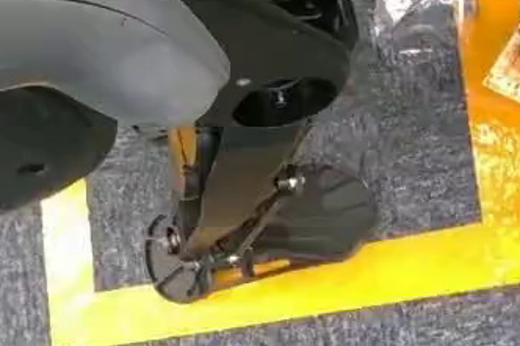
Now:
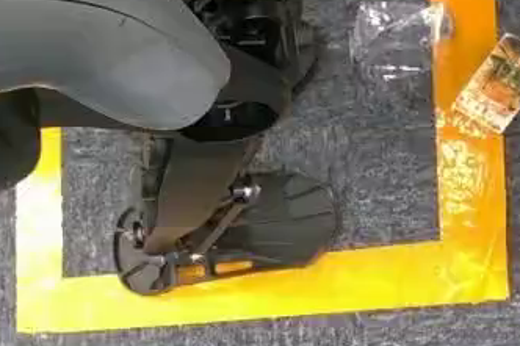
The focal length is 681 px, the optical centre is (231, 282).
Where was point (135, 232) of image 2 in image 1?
[169, 238]
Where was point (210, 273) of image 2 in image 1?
[248, 274]
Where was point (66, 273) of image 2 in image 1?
[98, 287]
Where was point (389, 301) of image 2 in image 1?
[434, 288]
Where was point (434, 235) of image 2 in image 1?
[476, 217]
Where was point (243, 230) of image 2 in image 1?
[278, 228]
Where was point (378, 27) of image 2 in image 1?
[399, 11]
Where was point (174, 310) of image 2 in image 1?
[213, 316]
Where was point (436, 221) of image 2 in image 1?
[476, 203]
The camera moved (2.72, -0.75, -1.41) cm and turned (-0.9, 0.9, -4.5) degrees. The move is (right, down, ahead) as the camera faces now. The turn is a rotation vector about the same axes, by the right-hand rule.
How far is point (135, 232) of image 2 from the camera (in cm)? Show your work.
In image 1: (169, 238)
Lens distortion: small
Corrected for the turn = (169, 238) rotated by (0.9, -0.9, 4.5) degrees = (162, 222)
Shift in x = 162 - 135 = 27 px
Pixels from centre = 162 - 231 = -69 px
Depth = (focal length * move right - pixels from centre * move ahead) / shift = (681 * 2.72 - (-69) * (-1.41)) / 27 = (1852.32 - 97.29) / 27 = 1755.03 / 27 = 65.0 cm
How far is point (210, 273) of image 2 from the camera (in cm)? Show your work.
In image 1: (248, 274)
Lens distortion: small
Corrected for the turn = (248, 274) rotated by (0.9, -0.9, 4.5) degrees = (238, 264)
Shift in x = 238 - 210 = 28 px
Pixels from centre = 238 - 231 = 7 px
Depth = (focal length * move right - pixels from centre * move ahead) / shift = (681 * 2.72 - 7 * (-1.41)) / 28 = (1852.32 - (-9.87)) / 28 = 1862.19 / 28 = 66.5 cm
